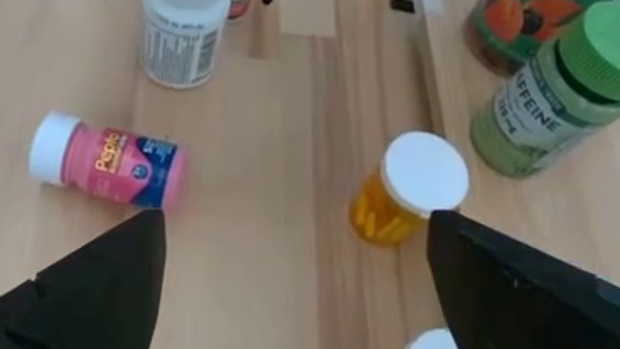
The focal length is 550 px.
Measured from the camera, pixel [528, 228] is 31 centimeters away.
The estimated depth of pixel [411, 334] from the camera is 31 centimeters.
Pixel [553, 176] appears at a camera distance of 33 centimeters.
In camera coordinates, pixel [356, 132] has a depth of 36 centimeters.
The range from the camera to pixel [484, 262] is 9 centimeters.
Seen from the camera, pixel [425, 284] lies at a depth of 33 centimeters.
The distance of pixel [411, 334] from pixel [300, 272] is about 7 centimeters.
Measured in 3D, the distance from pixel [553, 176] to pixel [356, 132] is 12 centimeters.
